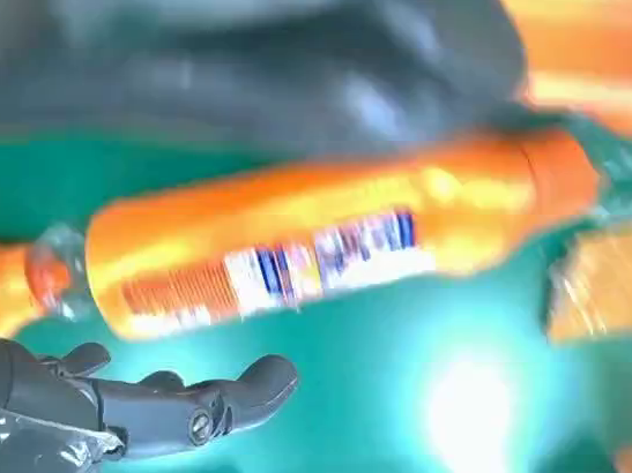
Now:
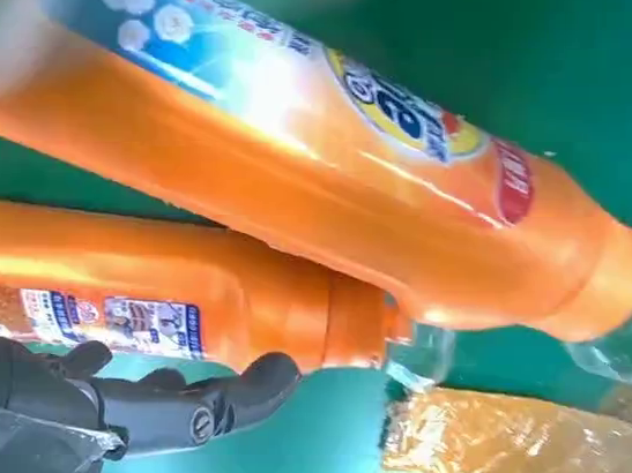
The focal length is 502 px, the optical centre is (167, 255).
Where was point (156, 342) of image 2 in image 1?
[369, 262]
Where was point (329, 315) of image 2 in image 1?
[537, 169]
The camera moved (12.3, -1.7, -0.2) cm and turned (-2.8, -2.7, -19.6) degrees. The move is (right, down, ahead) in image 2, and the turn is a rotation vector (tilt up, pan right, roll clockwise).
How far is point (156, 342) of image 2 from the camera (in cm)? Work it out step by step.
Match in image 1: (369, 262)
Lens distortion: small
Corrected for the turn = (369, 262) rotated by (2.8, 2.7, 19.6) degrees = (386, 310)
Shift in x = 386 - 156 = 230 px
Pixels from centre = 386 - 167 = 219 px
Depth = (focal length · move right - pixels from centre · move ahead) / shift = (502 · 12.3 - 219 · (-0.2)) / 230 = (6174.6 - (-43.8)) / 230 = 6218.4 / 230 = 27.0 cm
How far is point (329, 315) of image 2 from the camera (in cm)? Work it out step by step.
Match in image 1: (537, 169)
Lens distortion: small
Corrected for the turn = (537, 169) rotated by (2.8, 2.7, 19.6) degrees = (588, 279)
Shift in x = 588 - 329 = 259 px
Pixels from centre = 588 - 167 = 421 px
Depth = (focal length · move right - pixels from centre · move ahead) / shift = (502 · 12.3 - 421 · (-0.2)) / 259 = (6174.6 - (-84.2)) / 259 = 6258.8 / 259 = 24.2 cm
